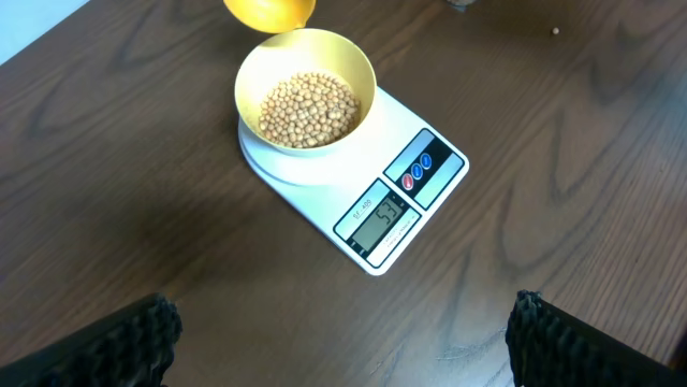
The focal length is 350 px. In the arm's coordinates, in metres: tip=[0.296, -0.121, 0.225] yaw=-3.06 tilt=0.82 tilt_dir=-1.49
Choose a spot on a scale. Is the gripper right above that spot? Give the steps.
Scale: pixel (368, 191)
Spot straight below the gripper: (345, 323)
Offset right in the image: about 0.021 m
Offset up in the image: about 0.116 m
Image right, in the arm's axes = (cos(yaw), sin(yaw)) = (cos(-3.06), sin(-3.06)) = (-0.997, -0.082)
Image up, in the arm's axes = (-sin(yaw), cos(yaw)) = (0.082, -0.997)
Move = offset right * image right + offset up * image up = 0.021 * (-0.997, -0.082) + 0.116 * (0.082, -0.997) = (-0.011, -0.117) m
Target = tip + move = (0.296, -0.121) + (-0.011, -0.117) = (0.285, -0.238) m
Length of the move = sqrt((-0.011)^2 + (-0.117)^2) = 0.118 m
Lined up (within 0.02 m)? 0.118 >= 0.02, so no
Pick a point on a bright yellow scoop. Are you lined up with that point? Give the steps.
Bright yellow scoop: pixel (273, 16)
Spot straight below the gripper: (345, 323)
Offset right in the image: about -0.054 m
Offset up in the image: about 0.208 m
Image right, in the arm's axes = (cos(yaw), sin(yaw)) = (cos(-3.06), sin(-3.06)) = (-0.997, -0.082)
Image up, in the arm's axes = (-sin(yaw), cos(yaw)) = (0.082, -0.997)
Move = offset right * image right + offset up * image up = -0.054 * (-0.997, -0.082) + 0.208 * (0.082, -0.997) = (0.071, -0.203) m
Target = tip + move = (0.296, -0.121) + (0.071, -0.203) = (0.367, -0.324) m
Length of the move = sqrt(0.071^2 + (-0.203)^2) = 0.215 m
Lined up (within 0.02 m)? 0.215 >= 0.02, so no
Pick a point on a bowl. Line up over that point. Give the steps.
Bowl: pixel (304, 49)
Spot straight below the gripper: (345, 323)
Offset right in the image: about -0.040 m
Offset up in the image: about 0.236 m
Image right, in the arm's axes = (cos(yaw), sin(yaw)) = (cos(-3.06), sin(-3.06)) = (-0.997, -0.082)
Image up, in the arm's axes = (-sin(yaw), cos(yaw)) = (0.082, -0.997)
Move = offset right * image right + offset up * image up = -0.040 * (-0.997, -0.082) + 0.236 * (0.082, -0.997) = (0.059, -0.232) m
Target = tip + move = (0.296, -0.121) + (0.059, -0.232) = (0.355, -0.353) m
Length of the move = sqrt(0.059^2 + (-0.232)^2) = 0.239 m
Lined up before moving (within 0.02 m)? 0.239 >= 0.02, so no
